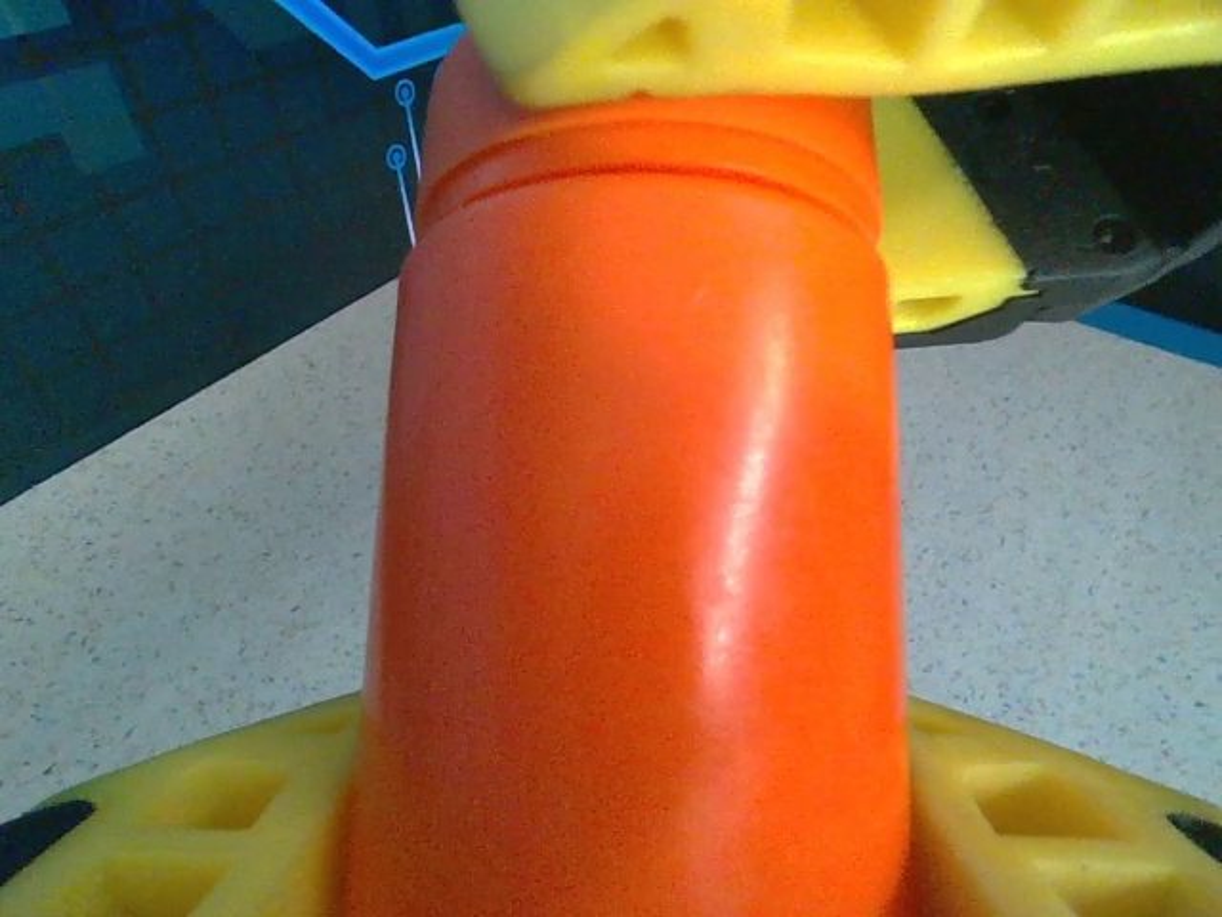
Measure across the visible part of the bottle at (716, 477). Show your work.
True size ≈ 4.7 cm
Opposite edges: (384, 477), (896, 477)
Apparent size = 896 - 384 = 512 px
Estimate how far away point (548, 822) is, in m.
0.05
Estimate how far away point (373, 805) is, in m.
0.06
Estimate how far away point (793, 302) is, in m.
0.06
